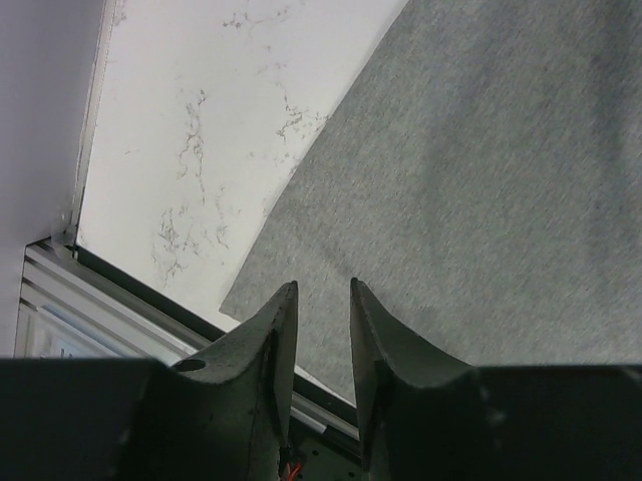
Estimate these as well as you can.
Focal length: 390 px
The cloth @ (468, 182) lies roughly 17 cm from the fingertips.
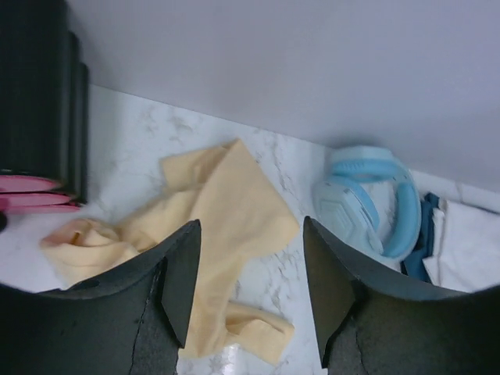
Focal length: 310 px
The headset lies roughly 32 cm from the fingertips.
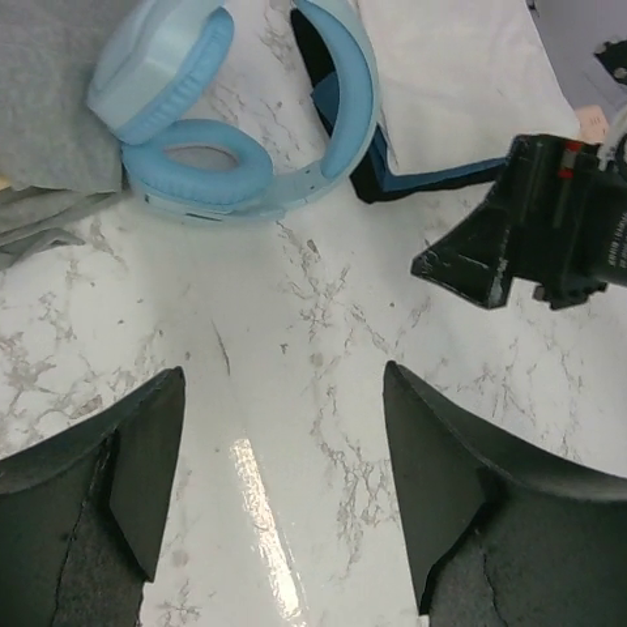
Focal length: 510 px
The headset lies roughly 25 cm from the fingertips.
